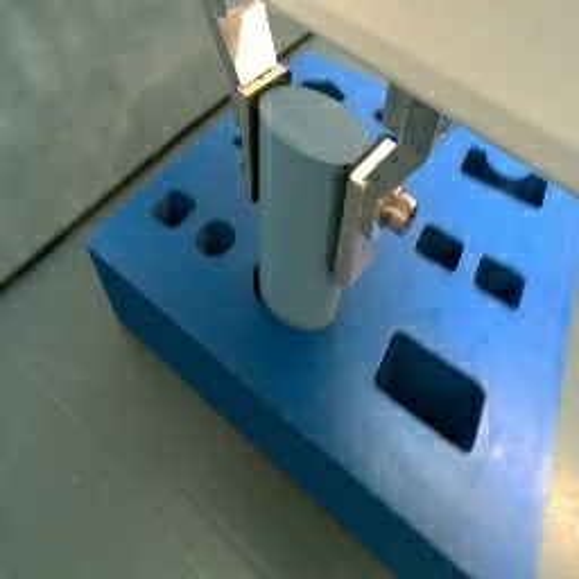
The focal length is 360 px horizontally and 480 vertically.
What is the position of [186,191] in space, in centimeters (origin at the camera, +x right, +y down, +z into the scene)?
(-5.8, -4.6, 21.3)

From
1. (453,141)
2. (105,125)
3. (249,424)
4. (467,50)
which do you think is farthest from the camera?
(105,125)

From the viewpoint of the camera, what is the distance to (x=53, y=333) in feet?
0.715

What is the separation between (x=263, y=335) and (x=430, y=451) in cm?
7.7

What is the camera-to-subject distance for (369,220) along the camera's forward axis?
11.4 cm

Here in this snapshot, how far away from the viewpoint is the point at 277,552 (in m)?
0.160

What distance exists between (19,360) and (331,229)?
197mm

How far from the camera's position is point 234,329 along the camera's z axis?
16.3cm

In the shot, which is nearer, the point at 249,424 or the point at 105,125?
the point at 249,424

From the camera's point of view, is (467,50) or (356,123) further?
(356,123)

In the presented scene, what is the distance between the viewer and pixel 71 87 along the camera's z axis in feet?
0.869

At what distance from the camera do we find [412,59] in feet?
0.225

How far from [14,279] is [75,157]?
79mm

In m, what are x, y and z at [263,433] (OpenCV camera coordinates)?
(-0.009, 0.050, 0.167)

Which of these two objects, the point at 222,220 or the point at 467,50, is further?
the point at 222,220

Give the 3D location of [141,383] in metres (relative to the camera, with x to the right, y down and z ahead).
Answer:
(-0.081, 0.039, 0.202)

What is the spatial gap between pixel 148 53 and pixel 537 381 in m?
0.331

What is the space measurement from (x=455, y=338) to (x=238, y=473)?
0.116m

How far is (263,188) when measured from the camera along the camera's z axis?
134mm

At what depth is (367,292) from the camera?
0.573ft

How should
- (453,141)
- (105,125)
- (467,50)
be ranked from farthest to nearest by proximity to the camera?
(105,125), (453,141), (467,50)

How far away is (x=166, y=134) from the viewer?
0.315m

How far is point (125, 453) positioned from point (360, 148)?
0.522 feet
